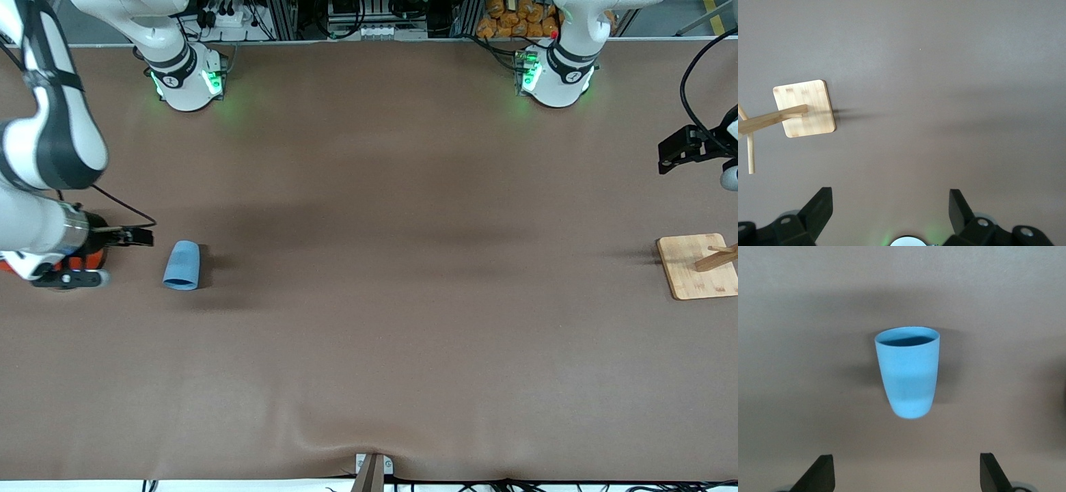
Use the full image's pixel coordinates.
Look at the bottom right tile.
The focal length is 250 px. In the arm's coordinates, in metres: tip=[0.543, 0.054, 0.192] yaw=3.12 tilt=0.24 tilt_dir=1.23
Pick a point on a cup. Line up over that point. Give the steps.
Cup: at (907, 371)
Spot straight below the gripper: (921, 381)
Offset right in the image ≈ -0.014 m
Offset up in the image ≈ 0.015 m
Image right, in the arm's axes = (cos(yaw), sin(yaw)) = (cos(3.12), sin(3.12)) = (-1.000, 0.022)
Image up, in the arm's axes = (-sin(yaw), cos(yaw)) = (-0.022, -1.000)
Move = offset right × image right + offset up × image up = -0.014 × (-1.000, 0.022) + 0.015 × (-0.022, -1.000) = (0.014, -0.015) m
Goal = tip + move = (0.543, 0.054) + (0.014, -0.015) = (0.557, 0.039) m
Length of the move = √(0.014² + (-0.015)²) = 0.021 m
Already lined up (within 0.02 m)? 0.021 ≥ 0.02, so no
